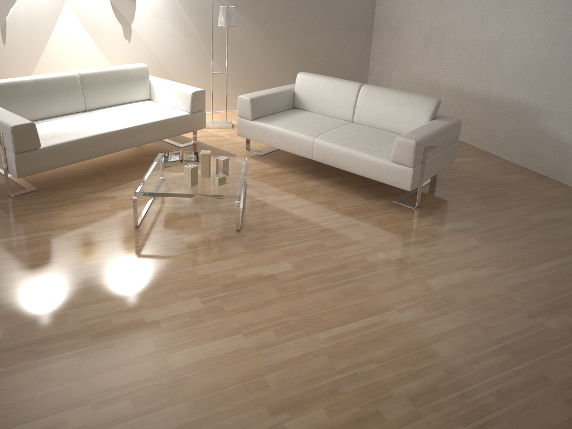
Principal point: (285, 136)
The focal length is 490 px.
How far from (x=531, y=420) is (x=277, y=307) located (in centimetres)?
121

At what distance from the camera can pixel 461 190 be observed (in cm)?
411

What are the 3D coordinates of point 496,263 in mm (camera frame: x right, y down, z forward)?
(1313, 797, 3053)

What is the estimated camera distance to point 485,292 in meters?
2.76

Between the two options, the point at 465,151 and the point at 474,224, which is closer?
the point at 474,224

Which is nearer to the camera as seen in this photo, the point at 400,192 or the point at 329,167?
the point at 400,192

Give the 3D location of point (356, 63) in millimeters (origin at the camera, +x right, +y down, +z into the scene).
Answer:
(968, -990, 6702)

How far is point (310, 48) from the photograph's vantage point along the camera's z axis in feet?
20.7

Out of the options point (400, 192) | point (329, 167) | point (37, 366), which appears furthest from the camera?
point (329, 167)

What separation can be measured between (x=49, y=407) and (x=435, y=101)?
10.8 feet

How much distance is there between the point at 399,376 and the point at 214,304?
3.19 ft

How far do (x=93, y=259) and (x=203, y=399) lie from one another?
125 centimetres

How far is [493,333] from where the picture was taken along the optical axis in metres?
2.44

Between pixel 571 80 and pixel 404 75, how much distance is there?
86.5 inches

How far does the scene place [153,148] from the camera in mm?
4686

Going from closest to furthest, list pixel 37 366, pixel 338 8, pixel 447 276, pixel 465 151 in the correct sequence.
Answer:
1. pixel 37 366
2. pixel 447 276
3. pixel 465 151
4. pixel 338 8

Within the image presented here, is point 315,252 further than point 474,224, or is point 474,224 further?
point 474,224

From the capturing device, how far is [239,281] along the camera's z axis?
108 inches

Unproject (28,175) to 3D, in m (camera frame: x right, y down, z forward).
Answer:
(-1.84, 0.28, 3.49)

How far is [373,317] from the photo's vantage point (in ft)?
8.25

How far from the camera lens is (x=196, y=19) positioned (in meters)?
5.56

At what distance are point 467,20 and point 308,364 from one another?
13.6 feet

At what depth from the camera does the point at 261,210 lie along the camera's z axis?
11.8ft
